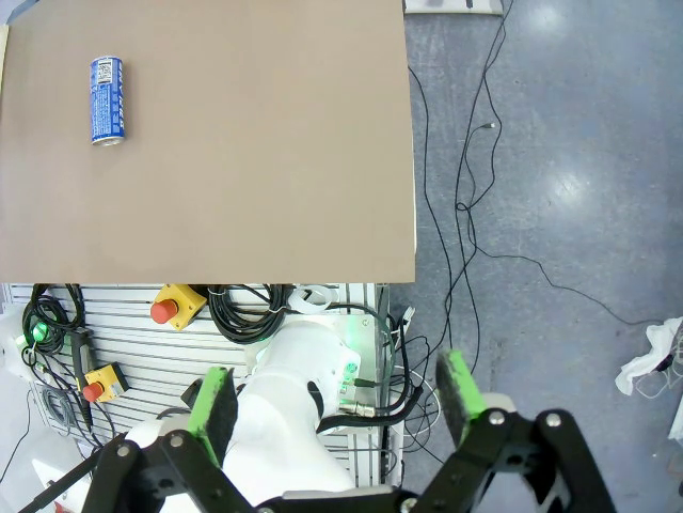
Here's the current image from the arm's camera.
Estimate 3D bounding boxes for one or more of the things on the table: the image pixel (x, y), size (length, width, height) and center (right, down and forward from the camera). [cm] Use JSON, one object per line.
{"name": "blue can", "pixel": [106, 78], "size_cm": [13.8, 5.3, 5.2], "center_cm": [-33.7, -23.2, 46.7]}

